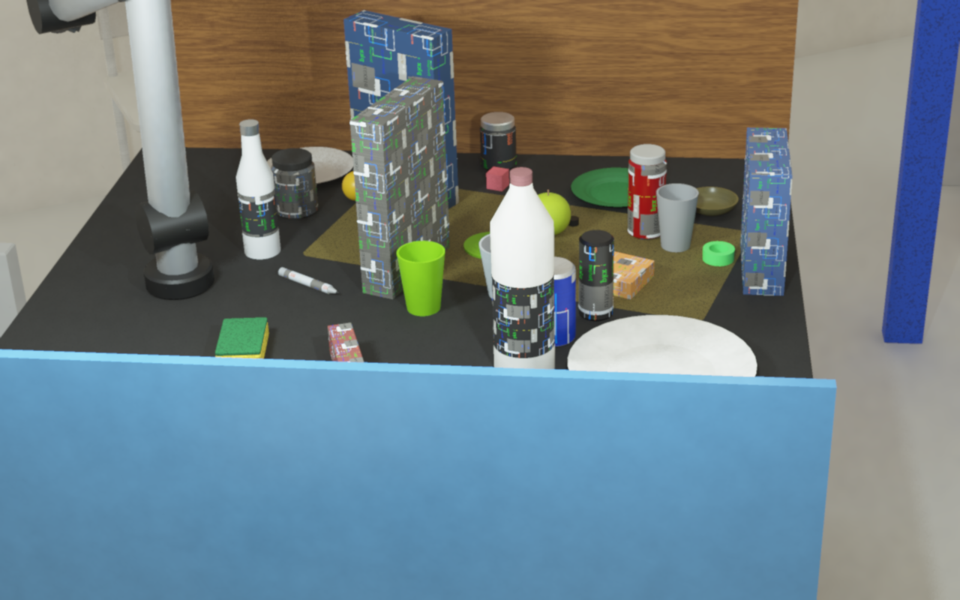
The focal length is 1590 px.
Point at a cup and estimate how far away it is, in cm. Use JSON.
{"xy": [676, 215], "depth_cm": 258.0}
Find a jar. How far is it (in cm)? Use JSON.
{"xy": [498, 141], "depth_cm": 288.4}
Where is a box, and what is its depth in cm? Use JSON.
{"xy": [399, 179], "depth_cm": 244.7}
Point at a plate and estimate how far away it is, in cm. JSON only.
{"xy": [603, 187], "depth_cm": 284.0}
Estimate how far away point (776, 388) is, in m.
2.070
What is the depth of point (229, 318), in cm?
247.1
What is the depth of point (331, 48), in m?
3.027
